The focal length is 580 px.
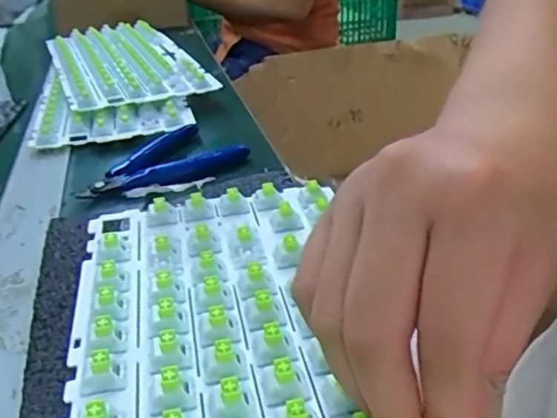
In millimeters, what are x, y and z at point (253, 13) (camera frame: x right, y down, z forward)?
(-49, -382, 1132)

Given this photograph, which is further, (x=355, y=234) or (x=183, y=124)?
(x=183, y=124)

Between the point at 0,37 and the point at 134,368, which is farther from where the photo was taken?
the point at 0,37

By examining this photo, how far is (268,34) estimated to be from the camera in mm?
1178

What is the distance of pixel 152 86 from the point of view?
507mm

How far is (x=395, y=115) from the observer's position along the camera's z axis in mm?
1292

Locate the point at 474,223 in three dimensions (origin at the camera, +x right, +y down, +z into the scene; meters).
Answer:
(0.047, 0.004, 0.140)

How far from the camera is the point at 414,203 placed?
147 mm

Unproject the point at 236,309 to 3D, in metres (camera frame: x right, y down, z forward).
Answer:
(-0.017, 0.040, 0.234)

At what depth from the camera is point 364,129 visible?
126.8 cm

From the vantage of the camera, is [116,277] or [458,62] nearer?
[116,277]

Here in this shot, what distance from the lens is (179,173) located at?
1.291 feet

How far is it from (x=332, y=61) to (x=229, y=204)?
96.8cm

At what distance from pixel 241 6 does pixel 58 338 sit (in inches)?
38.56

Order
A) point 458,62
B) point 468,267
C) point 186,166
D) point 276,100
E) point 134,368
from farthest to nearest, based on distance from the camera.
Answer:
point 458,62, point 276,100, point 186,166, point 134,368, point 468,267

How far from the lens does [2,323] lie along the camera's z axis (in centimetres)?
27.1

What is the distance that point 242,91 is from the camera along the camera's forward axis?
1.09 m

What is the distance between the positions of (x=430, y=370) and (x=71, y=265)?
19.6cm

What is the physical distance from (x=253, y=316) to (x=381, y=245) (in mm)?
88

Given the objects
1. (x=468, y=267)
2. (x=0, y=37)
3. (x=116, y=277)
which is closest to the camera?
(x=468, y=267)

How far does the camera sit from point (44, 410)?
0.20 meters

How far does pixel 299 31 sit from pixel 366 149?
28.7cm
